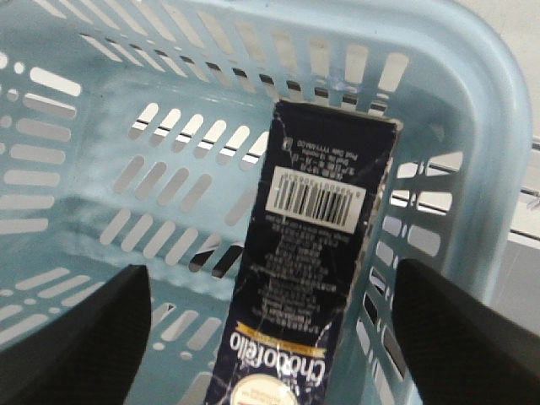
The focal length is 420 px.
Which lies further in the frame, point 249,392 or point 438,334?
point 249,392

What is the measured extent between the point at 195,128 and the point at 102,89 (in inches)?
3.01

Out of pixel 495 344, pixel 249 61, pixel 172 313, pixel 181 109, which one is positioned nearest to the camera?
pixel 495 344

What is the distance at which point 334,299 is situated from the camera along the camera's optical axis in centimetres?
13.3

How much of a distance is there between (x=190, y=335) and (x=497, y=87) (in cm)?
20.7

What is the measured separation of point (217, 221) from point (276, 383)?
177 mm

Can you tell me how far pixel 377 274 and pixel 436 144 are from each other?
0.300 ft

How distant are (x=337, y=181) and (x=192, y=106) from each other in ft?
0.642

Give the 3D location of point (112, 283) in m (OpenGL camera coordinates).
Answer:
(-0.037, -0.023, -0.098)

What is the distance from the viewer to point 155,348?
0.228 m

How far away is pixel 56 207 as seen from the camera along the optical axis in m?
0.308

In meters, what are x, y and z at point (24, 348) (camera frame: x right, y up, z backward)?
(-0.043, -0.028, -0.073)

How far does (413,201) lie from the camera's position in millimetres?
208

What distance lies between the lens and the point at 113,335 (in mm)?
88

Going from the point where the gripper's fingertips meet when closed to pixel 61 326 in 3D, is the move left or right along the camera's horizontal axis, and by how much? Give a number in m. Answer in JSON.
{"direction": "left", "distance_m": 0.041}

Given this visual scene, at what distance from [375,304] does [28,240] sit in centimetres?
23.5

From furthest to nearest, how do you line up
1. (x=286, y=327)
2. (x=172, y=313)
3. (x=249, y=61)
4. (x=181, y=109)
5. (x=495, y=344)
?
(x=181, y=109), (x=172, y=313), (x=249, y=61), (x=286, y=327), (x=495, y=344)

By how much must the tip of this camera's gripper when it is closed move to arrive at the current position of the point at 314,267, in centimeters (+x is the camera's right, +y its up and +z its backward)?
(1.4, 0.5, -1.2)

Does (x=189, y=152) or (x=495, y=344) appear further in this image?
(x=189, y=152)

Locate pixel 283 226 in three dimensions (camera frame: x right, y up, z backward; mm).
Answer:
(4, -12, -133)

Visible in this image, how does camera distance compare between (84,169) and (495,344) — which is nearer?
(495,344)

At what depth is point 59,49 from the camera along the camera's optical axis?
261 mm

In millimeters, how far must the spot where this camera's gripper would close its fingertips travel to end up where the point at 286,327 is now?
19

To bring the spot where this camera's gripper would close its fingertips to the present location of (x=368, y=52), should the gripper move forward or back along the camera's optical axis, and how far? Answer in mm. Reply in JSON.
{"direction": "forward", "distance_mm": 37}

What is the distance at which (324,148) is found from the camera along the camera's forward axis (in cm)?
13.2

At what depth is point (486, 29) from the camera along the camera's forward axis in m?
0.125

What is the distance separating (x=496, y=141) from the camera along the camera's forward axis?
13.2 centimetres
